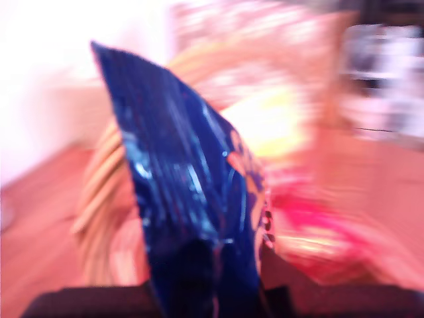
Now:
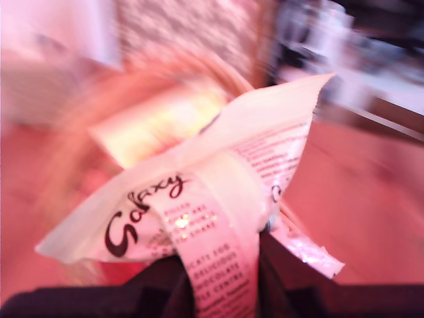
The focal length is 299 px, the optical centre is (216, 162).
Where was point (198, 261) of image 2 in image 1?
moved
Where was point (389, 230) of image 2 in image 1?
out of view
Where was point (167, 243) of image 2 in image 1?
moved
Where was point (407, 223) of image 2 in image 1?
out of view
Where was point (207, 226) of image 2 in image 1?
moved
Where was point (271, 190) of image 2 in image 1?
moved
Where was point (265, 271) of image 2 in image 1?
on the gripper
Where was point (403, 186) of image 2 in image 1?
out of view
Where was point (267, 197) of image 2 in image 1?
moved
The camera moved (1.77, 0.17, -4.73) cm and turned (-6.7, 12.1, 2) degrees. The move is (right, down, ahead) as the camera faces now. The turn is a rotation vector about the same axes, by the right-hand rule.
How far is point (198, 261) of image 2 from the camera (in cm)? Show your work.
In image 1: it moved, so can't triangulate
Estimated depth ≈ 8.6 cm
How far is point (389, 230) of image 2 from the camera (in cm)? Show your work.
In image 1: out of view, so can't triangulate
Estimated depth ≈ 38.7 cm
